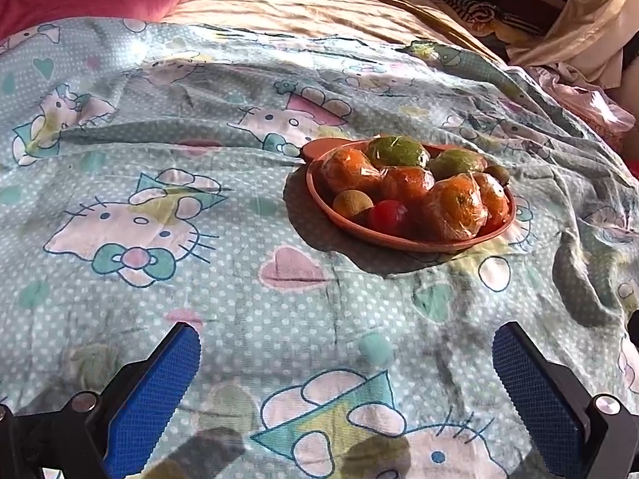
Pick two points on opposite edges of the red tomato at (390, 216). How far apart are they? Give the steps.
True size ≈ 2.5 cm
Edge pixels: (368, 211), (407, 221)
Size in pixels = √((407 - 368)² + (221 - 211)²) = 40 px
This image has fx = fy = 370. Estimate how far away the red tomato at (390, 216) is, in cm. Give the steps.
Distance = focal length · true size / size in pixels = 370 · 2.5 / 40 = 23.1 cm
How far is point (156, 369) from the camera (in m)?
0.082
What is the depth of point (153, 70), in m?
0.346
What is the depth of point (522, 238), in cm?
26.3
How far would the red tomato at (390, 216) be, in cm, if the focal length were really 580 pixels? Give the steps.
Distance = focal length · true size / size in pixels = 580 · 2.5 / 40 = 36.2 cm
